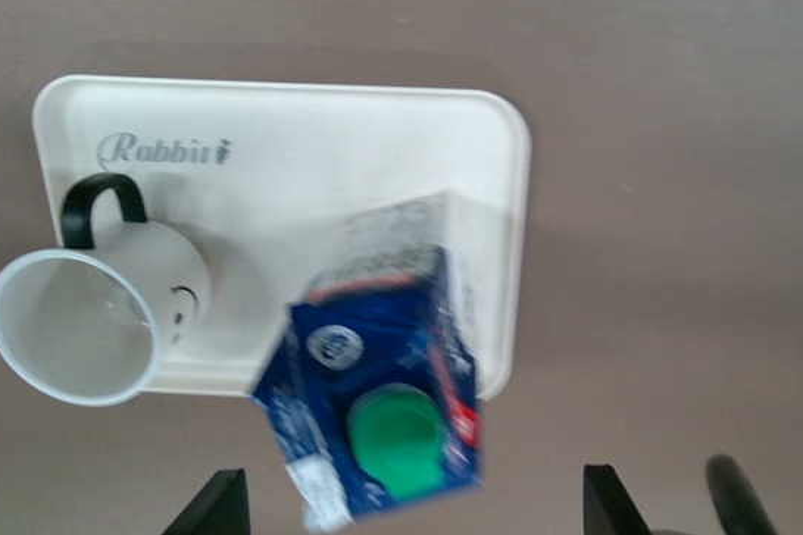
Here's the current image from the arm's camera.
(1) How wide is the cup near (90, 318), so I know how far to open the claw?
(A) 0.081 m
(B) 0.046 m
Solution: A
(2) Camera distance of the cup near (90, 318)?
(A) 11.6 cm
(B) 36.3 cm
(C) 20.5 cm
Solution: B
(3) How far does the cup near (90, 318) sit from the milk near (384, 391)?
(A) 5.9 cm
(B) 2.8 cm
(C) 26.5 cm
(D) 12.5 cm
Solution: C
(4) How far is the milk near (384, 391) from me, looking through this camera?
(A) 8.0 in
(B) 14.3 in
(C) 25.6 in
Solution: A
